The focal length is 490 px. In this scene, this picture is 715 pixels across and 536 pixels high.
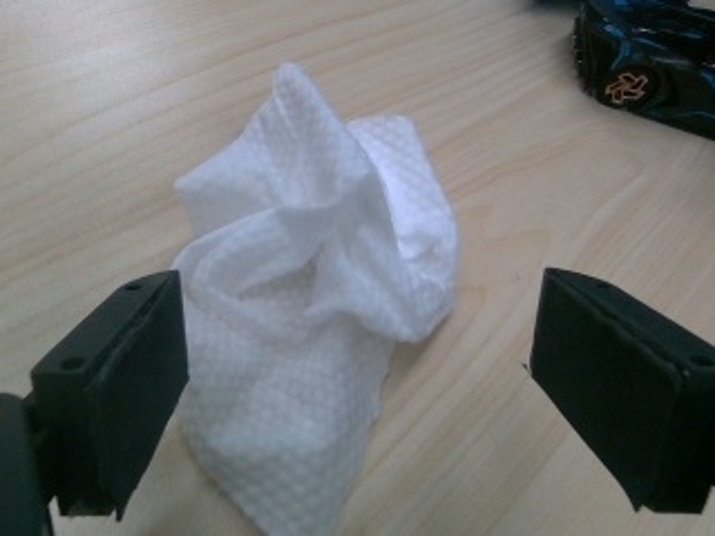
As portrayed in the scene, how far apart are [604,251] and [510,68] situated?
4.00 inches

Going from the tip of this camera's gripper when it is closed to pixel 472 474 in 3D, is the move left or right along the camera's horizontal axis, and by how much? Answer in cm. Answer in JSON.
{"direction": "right", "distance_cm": 3.2}

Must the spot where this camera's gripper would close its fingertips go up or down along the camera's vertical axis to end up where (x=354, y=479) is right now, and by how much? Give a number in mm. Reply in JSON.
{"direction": "down", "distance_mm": 47}

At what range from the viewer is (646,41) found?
22.4 centimetres

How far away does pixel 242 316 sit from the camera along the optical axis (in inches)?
4.84

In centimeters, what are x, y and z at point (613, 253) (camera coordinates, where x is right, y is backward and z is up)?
(9.6, -19.3, 0.6)

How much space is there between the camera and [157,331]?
80mm

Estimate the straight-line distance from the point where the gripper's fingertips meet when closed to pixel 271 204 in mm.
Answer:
30

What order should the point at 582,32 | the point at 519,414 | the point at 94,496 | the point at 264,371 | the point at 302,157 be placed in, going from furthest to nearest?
the point at 582,32, the point at 519,414, the point at 264,371, the point at 302,157, the point at 94,496

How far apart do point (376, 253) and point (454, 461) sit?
0.063 m

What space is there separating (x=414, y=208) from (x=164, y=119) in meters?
0.097

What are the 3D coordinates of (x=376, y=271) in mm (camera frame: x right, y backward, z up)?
(4, -123, -1)

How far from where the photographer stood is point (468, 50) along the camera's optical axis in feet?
0.775

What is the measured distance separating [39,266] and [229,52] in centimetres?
11.5

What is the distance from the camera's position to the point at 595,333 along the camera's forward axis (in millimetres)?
85

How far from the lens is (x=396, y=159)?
147 millimetres

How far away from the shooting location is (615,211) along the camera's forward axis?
0.674 ft

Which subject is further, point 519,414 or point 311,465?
point 519,414

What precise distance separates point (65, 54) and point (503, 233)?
17.6cm

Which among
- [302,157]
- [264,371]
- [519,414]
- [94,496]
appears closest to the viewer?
[94,496]

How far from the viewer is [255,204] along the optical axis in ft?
0.333

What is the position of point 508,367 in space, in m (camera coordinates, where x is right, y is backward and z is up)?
(0.046, -0.156, -0.031)

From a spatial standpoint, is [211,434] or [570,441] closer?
[211,434]

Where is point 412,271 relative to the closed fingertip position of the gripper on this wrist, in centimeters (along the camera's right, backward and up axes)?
(1.5, -1.3, 0.7)

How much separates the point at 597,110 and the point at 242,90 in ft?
0.543

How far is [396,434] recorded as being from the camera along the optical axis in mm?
136
